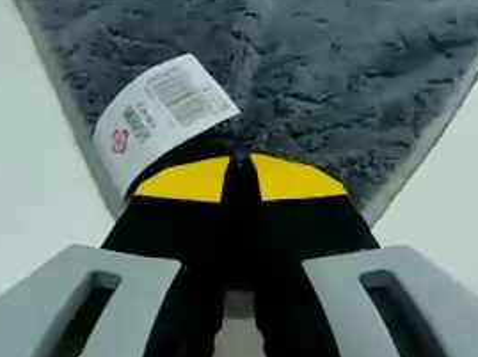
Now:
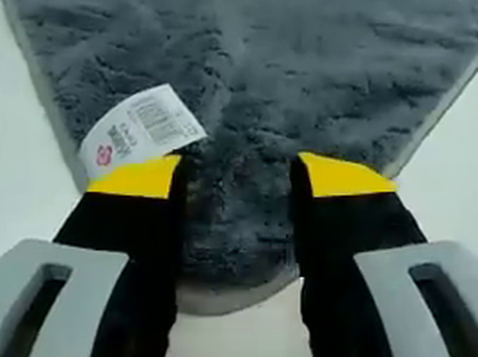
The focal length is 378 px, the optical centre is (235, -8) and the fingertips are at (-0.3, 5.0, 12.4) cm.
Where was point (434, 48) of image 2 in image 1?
out of view
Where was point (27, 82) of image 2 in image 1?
[35, 60]
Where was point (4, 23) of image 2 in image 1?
out of view
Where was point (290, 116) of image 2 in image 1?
[321, 79]
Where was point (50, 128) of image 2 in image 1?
[61, 110]
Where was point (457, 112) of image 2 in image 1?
out of view
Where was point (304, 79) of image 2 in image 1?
[336, 33]
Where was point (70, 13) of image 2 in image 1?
out of view
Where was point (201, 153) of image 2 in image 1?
[233, 133]
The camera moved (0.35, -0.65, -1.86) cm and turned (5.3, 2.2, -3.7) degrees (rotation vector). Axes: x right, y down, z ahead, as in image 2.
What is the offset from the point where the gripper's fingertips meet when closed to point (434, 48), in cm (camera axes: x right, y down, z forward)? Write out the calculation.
Match in image 1: out of view, so can't triangulate
Estimated depth ~ 25.7 cm
Right of the camera ~ 15.1 cm
Down from the camera ~ 4.3 cm
Offset = (right, down, depth) - fingertips = (15.1, 4.3, 25.7) - (-0.3, 5.0, 12.4) = (15.4, -0.7, 13.3) cm
Is that point where the fingertips would close? no
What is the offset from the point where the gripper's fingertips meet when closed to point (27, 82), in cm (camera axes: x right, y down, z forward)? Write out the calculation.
Match in image 1: (35, 60)
Lens distortion: too large to triangulate
Estimated depth ~ 17.5 cm
Right of the camera ~ -11.1 cm
Down from the camera ~ 4.8 cm
Offset = (right, down, depth) - fingertips = (-11.1, 4.8, 17.5) - (-0.3, 5.0, 12.4) = (-10.8, -0.2, 5.1) cm
Is that point where the fingertips would close? no
